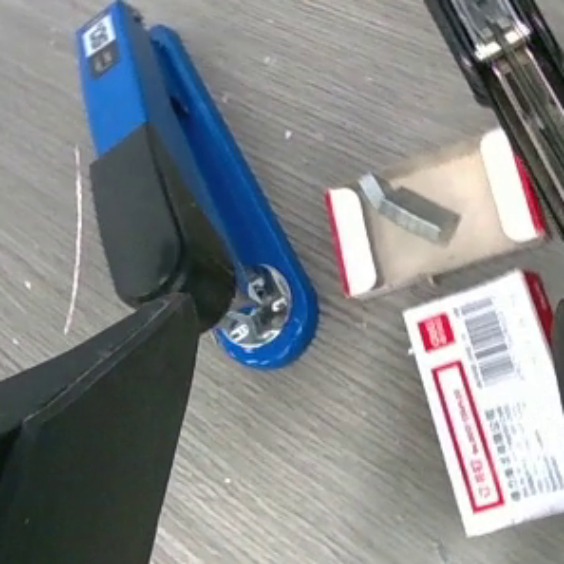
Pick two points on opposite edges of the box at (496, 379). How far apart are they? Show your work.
True span ≈ 6.7 cm
Opposite edges: (470, 290), (537, 518)
Span in the image = √((537 − 470)² + (518 − 290)²) = 238 px
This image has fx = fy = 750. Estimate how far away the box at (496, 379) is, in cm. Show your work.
Distance = focal length × true span / span in the image = 750 × 6.7 / 238 = 21.1 cm
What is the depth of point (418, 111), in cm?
26.3
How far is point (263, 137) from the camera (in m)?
0.284
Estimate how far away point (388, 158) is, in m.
0.262
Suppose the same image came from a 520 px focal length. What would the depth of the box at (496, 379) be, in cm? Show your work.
Distance = focal length × true span / span in the image = 520 × 6.7 / 238 = 14.6 cm
